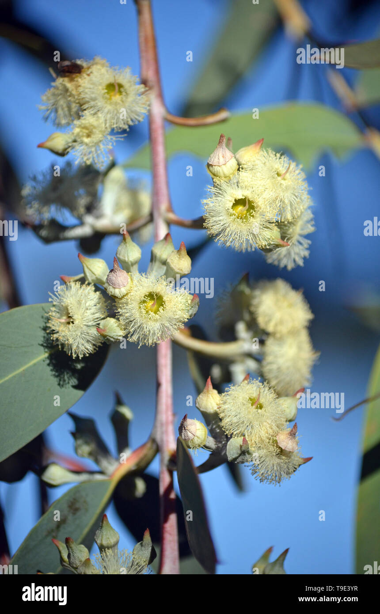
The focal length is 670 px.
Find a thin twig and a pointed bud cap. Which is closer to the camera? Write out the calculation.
Thin twig: pixel (200, 119), depth ≈ 20.1 cm
Pointed bud cap: pixel (222, 161), depth ≈ 16.6 cm
Compare the depths: 16.6 < 20.1
Closer: pointed bud cap
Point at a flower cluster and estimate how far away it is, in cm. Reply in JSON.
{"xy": [124, 300], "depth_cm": 16.7}
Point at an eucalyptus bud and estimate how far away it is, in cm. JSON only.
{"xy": [160, 255], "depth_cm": 17.1}
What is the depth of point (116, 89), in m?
0.187
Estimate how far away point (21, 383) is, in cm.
18.5
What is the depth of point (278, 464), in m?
0.170
